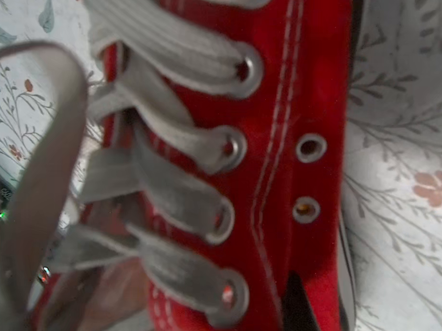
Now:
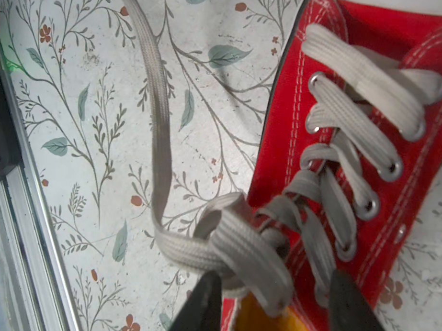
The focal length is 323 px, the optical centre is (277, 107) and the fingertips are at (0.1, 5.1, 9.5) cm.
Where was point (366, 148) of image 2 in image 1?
[174, 65]
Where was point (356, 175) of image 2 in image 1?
[173, 122]
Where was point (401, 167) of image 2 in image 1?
[257, 61]
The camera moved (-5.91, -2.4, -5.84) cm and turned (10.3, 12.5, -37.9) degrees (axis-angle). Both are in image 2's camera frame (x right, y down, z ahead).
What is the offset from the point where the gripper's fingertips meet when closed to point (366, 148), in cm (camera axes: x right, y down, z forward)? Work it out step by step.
In image 1: (174, 65)
Lens distortion: small
Corrected for the turn = (174, 65) rotated by (-10.3, -12.5, 37.9) degrees = (132, 37)
Disparity in x = 132 − 366 = -234 px
Pixels from centre = 132 − 277 = -145 px
Depth = (focal length × move right − pixels from centre × move ahead) / disparity = (323 × (-5.91) − (-145) × (-5.84)) / (-234) = (-1908.93 − 846.8) / (-234) = -2755.73 / (-234) = 11.8 cm
Right of the camera = (x − centre x) × depth / focal length = (366 − 277) × 11.8 / 323 = 3.3 cm
Down from the camera = (y − centre y) × depth / focal length = (148 − 107) × 11.8 / 323 = 1.5 cm
Offset = (right, down, depth) − fingertips = (3.3, 1.5, 11.8) − (0.1, 5.1, 9.5) = (3.2, -3.6, 2.3) cm
Is that point where the fingertips would close? no
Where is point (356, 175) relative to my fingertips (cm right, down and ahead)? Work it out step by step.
In image 1: (173, 122)
Lens distortion: small
Corrected for the turn = (173, 122) rotated by (-10.3, -12.5, 37.9) degrees = (87, 82)
Disparity in x = 87 − 356 = -269 px
Pixels from centre = 87 − 277 = -190 px
Depth = (focal length × move right − pixels from centre × move ahead) / disparity = (323 × (-5.91) − (-190) × (-5.84)) / (-269) = (-1908.93 − 1109.6) / (-269) = -3018.53 / (-269) = 11.2 cm
Right of the camera ≈ 2.7 cm
Down from the camera ≈ 2.2 cm
Offset = (right, down, depth) − fingertips = (2.7, 2.2, 11.2) − (0.1, 5.1, 9.5) = (2.6, -2.9, 1.7) cm
Is that point where the fingertips would close? no
